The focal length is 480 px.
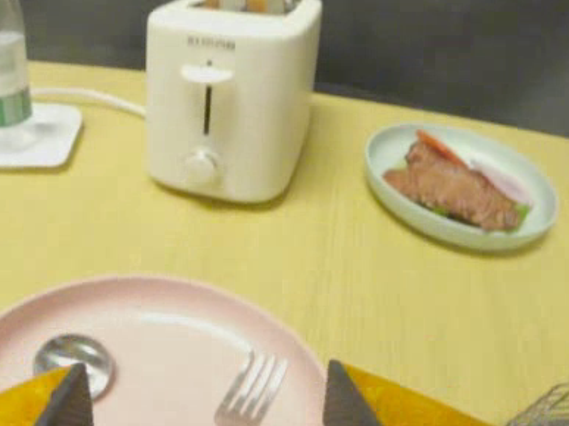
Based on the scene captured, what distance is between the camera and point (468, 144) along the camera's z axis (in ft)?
1.72

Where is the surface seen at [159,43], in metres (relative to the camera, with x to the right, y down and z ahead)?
(-0.092, -0.147, 0.334)

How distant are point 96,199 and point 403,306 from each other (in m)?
0.27

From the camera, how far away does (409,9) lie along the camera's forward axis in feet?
2.09

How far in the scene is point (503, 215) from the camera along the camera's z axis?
0.37 m

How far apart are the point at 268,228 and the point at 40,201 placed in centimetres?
20.3

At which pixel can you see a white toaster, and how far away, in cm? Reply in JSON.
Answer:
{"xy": [231, 94], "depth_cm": 34.8}

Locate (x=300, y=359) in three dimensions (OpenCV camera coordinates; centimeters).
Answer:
(1.1, 9.5, 26.3)

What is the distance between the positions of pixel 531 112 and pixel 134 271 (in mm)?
668

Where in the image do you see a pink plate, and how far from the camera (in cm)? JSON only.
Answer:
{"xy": [168, 341], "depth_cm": 27.8}

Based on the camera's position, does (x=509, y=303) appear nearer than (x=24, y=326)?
No

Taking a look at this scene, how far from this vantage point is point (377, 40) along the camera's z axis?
676mm

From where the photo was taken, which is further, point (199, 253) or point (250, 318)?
point (199, 253)

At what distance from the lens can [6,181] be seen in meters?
0.40

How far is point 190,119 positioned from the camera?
36.9 cm

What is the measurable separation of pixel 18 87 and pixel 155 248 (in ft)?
0.79

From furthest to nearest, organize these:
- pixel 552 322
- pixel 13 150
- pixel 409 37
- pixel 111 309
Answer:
1. pixel 409 37
2. pixel 13 150
3. pixel 552 322
4. pixel 111 309

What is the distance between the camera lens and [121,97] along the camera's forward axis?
0.59 metres

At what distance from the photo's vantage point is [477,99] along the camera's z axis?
2.312 feet
